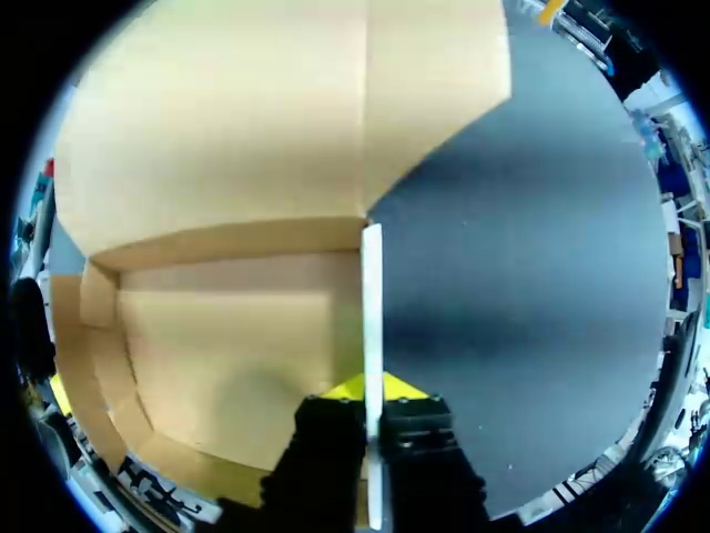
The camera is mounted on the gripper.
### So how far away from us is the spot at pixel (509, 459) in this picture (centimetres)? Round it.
About 11 centimetres

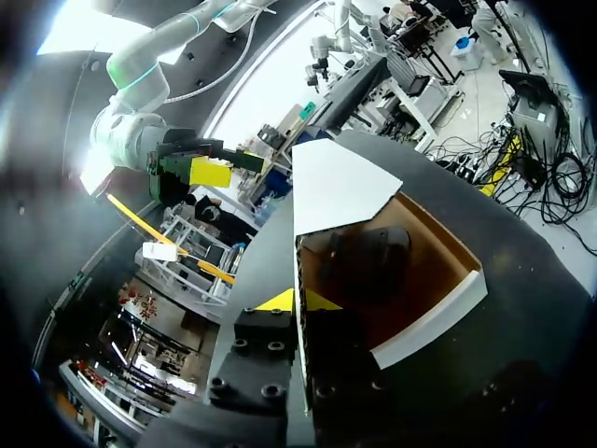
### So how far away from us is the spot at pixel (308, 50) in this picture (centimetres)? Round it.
About 334 centimetres

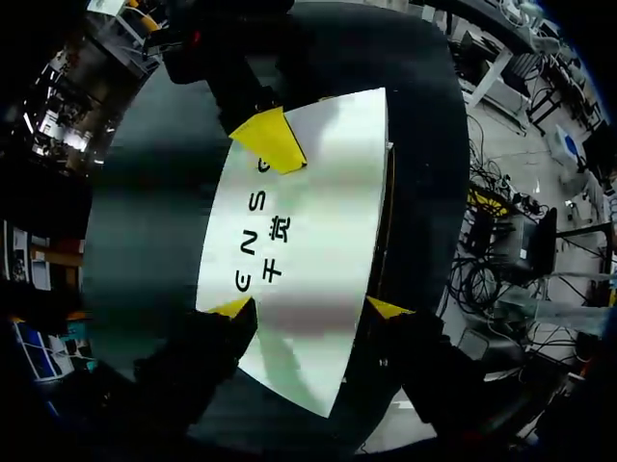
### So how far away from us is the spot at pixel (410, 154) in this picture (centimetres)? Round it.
About 18 centimetres

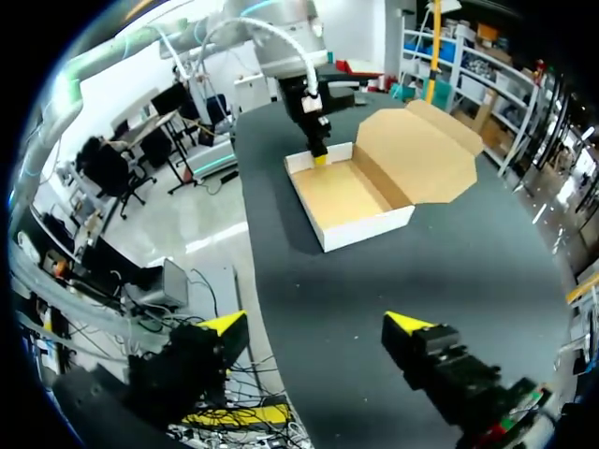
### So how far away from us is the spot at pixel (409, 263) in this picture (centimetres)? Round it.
About 27 centimetres

